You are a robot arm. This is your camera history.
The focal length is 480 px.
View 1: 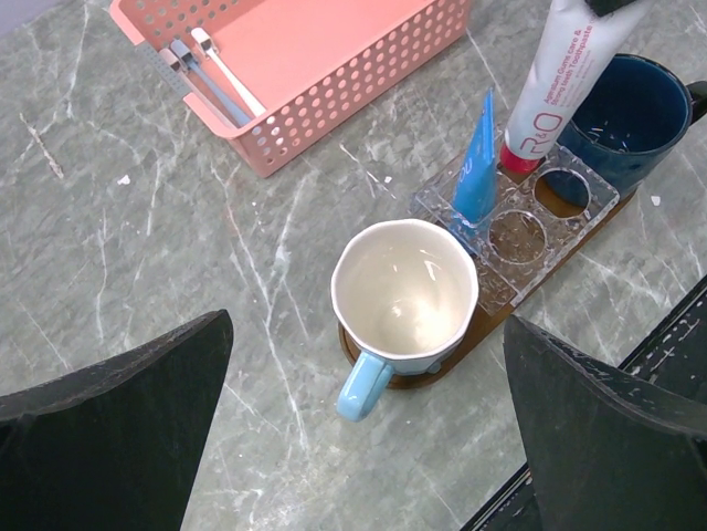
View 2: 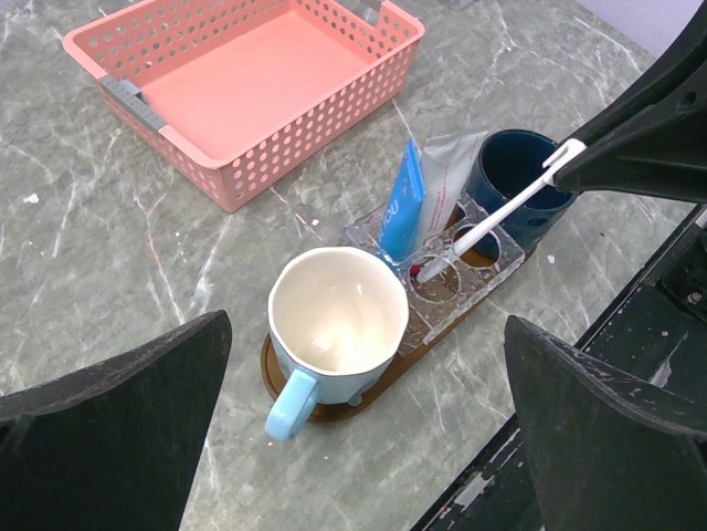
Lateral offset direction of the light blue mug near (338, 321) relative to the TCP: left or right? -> Left.
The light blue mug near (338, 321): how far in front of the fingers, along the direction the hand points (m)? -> 0.091 meters.
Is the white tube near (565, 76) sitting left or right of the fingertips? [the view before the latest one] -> Right.
